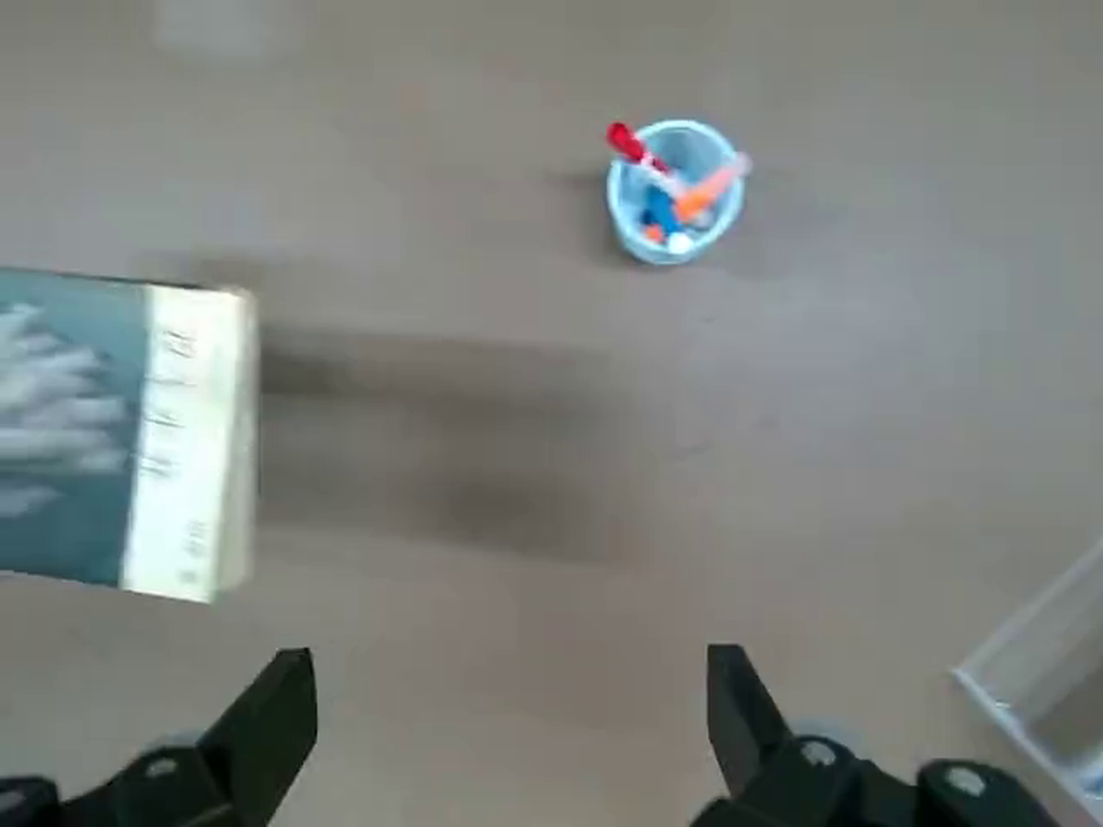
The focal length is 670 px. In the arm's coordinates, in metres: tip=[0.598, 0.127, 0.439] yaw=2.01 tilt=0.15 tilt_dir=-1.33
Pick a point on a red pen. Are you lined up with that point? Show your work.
Red pen: pixel (636, 147)
Where the gripper would land: (621, 436)
Offset right in the picture ~ 0.016 m
Offset up in the picture ~ 0.209 m
Picture right, in the arm's axes = (cos(yaw), sin(yaw)) = (cos(2.01), sin(2.01)) = (-0.425, 0.905)
Picture up, in the arm's axes = (-sin(yaw), cos(yaw)) = (-0.905, -0.425)
Move = offset right * picture right + offset up * picture up = 0.016 * (-0.425, 0.905) + 0.209 * (-0.905, -0.425) = (-0.196, -0.074) m
Goal = tip + move = (0.598, 0.127) + (-0.196, -0.074) = (0.402, 0.053) m
Distance to move = sqrt((-0.196)**2 + (-0.074)**2) = 0.210 m
Lined up (within 0.02 m)? 0.210 >= 0.02, so no
